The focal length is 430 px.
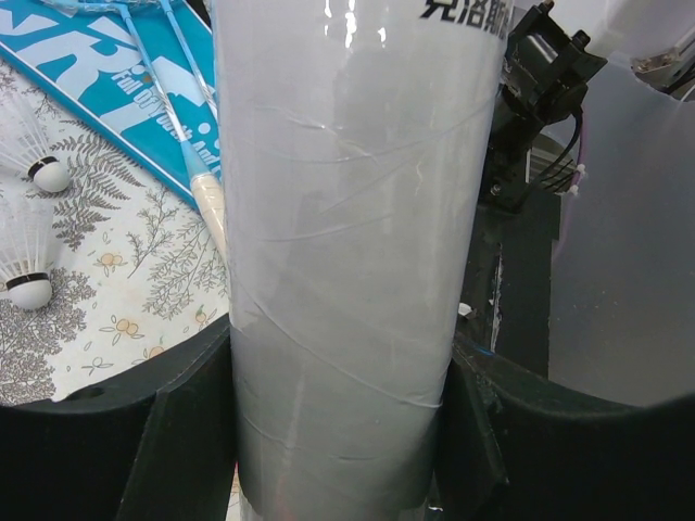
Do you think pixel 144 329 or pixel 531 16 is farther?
pixel 531 16

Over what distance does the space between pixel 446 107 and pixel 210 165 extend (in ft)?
1.159

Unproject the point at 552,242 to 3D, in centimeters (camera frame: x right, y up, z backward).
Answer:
(22.7, 2.3, -45.0)

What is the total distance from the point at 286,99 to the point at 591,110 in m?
0.640

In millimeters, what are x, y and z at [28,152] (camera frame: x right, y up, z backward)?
(-281, 101, -381)

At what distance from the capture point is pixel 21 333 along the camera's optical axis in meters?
0.312

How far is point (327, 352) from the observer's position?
0.275ft

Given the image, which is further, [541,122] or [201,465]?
[541,122]

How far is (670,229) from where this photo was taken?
1.634ft

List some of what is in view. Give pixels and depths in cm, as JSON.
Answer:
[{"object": "white cardboard tube", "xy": [348, 217], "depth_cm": 7.5}]

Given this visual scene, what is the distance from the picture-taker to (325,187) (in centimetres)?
7.4

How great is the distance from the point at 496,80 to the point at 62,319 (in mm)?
350

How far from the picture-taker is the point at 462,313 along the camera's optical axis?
0.396 metres

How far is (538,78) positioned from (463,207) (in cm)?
37.5

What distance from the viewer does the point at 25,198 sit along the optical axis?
36.2 cm

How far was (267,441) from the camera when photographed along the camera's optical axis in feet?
0.317

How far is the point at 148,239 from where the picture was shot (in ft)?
1.199

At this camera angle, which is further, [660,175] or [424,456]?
[660,175]
